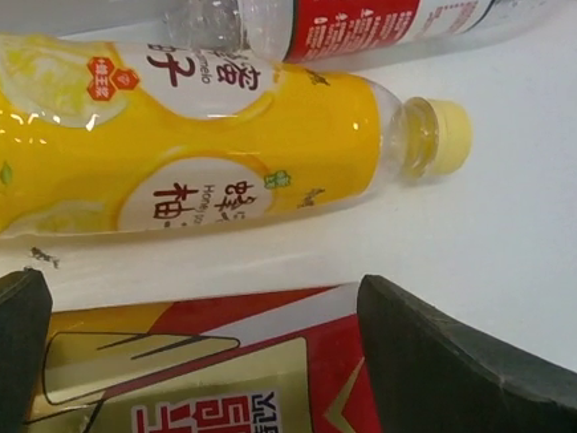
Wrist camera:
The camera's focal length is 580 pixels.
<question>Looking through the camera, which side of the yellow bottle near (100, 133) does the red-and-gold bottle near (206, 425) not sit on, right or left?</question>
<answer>left</answer>
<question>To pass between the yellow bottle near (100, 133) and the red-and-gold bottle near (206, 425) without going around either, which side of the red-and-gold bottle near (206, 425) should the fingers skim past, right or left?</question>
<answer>left</answer>
